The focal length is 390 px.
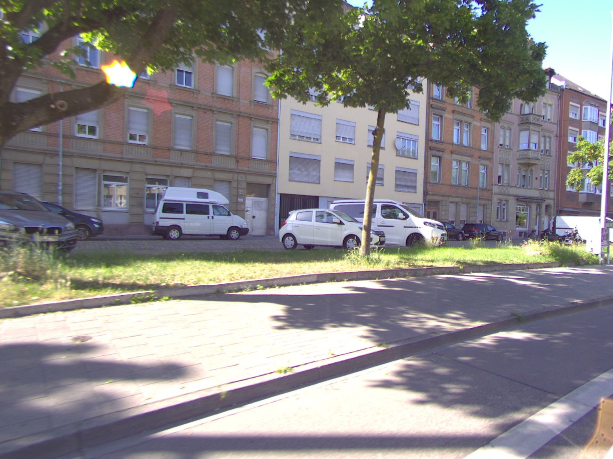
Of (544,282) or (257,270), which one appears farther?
(544,282)

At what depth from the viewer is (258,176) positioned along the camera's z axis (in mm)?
25089

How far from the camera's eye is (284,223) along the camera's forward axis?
14171mm

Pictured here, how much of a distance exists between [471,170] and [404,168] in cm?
835

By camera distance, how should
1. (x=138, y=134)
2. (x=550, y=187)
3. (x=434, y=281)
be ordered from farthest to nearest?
(x=550, y=187) → (x=138, y=134) → (x=434, y=281)

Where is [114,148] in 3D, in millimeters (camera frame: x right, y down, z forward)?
(-10029, -4089, 21164)

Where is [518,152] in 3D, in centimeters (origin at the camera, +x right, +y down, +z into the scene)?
(2152, -746, 3842)

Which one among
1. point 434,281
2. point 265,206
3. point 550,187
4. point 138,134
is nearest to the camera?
point 434,281

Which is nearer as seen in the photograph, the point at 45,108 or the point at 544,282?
the point at 45,108

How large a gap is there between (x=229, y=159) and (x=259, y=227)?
15.0 ft

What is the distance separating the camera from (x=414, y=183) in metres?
31.9

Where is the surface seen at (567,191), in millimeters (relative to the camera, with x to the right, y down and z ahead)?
(29243, -4050, 42037)

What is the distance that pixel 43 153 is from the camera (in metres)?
19.7

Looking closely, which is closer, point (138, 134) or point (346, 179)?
point (138, 134)

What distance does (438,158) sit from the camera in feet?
110

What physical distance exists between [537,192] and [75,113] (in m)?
43.4

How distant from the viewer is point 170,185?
1943cm

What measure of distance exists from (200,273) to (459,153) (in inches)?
1274

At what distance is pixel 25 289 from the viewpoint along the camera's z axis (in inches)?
221

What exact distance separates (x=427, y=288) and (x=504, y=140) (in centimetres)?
3614

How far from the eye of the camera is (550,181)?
40.9 meters

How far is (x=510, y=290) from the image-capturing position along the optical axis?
7824 millimetres

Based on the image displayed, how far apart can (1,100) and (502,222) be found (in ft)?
130
